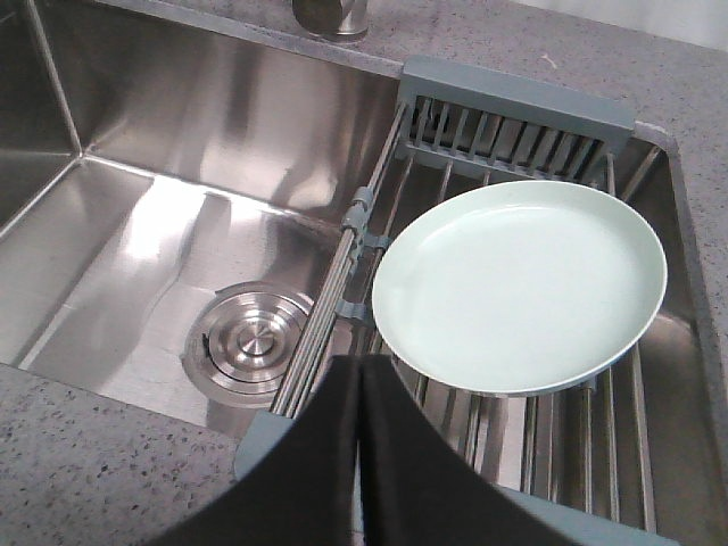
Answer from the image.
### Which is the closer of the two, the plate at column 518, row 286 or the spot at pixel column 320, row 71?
the plate at column 518, row 286

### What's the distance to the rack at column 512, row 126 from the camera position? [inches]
19.3 in

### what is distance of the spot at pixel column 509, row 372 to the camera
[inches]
13.3 in

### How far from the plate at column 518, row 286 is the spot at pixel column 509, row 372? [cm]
7.3 cm

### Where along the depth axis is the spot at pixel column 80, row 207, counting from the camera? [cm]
60.8 cm

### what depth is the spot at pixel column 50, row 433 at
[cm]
24.6 cm

